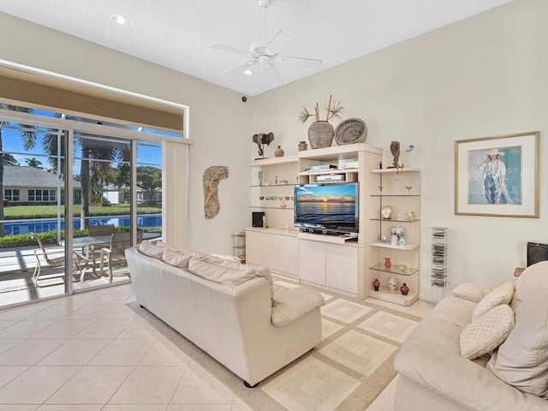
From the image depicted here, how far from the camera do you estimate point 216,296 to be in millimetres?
2059

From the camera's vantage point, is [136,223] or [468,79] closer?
[468,79]

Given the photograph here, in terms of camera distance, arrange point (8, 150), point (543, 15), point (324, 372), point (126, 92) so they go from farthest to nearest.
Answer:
point (126, 92)
point (8, 150)
point (543, 15)
point (324, 372)

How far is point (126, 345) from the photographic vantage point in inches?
106

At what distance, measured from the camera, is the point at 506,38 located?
3.16 metres

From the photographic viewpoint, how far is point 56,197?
12.9ft

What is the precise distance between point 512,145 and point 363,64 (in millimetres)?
2256

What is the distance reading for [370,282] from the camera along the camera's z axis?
3984mm

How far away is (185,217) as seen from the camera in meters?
4.97

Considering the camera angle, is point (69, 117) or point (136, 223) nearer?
point (69, 117)

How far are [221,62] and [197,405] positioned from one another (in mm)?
4474

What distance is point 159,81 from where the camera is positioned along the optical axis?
4.67 m

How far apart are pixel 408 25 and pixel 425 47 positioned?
1.27 ft

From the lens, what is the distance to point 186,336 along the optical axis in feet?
8.78

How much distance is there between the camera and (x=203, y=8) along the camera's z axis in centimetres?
326

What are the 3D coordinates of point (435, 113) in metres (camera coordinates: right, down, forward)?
(2.04, -1.17, 3.65)

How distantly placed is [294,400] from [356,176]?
288cm

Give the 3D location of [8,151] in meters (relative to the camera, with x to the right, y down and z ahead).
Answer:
(-3.29, -0.66, 3.58)

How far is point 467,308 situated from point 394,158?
210cm

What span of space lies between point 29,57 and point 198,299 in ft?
12.1

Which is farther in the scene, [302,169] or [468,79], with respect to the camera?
[302,169]

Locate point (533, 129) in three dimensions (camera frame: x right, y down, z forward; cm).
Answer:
(272, -79, 302)

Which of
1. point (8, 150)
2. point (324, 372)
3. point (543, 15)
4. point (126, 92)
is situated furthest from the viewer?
point (126, 92)
